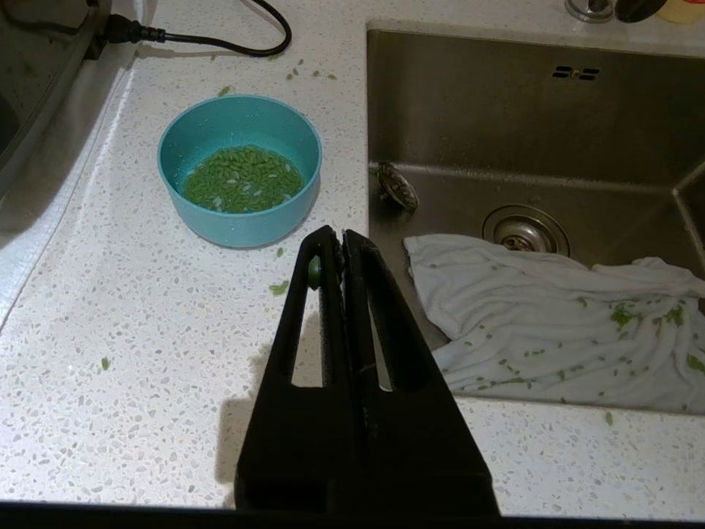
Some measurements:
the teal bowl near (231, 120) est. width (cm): 10.4
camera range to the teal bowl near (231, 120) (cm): 34.0
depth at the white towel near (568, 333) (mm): 490
